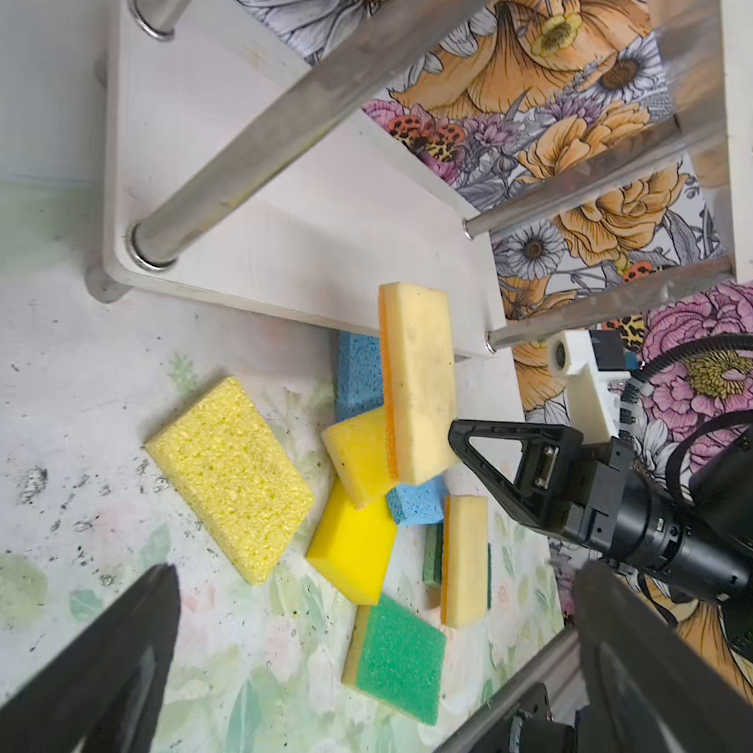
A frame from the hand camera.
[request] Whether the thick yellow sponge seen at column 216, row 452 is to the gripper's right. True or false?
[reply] false
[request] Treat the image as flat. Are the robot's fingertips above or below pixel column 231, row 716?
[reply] above
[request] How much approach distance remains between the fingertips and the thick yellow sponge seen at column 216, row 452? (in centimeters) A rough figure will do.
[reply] ~19cm
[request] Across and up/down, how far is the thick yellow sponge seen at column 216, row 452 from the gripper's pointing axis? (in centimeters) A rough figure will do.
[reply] 11cm to the left, 12cm down
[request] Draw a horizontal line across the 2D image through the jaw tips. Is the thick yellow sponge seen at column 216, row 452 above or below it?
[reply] above
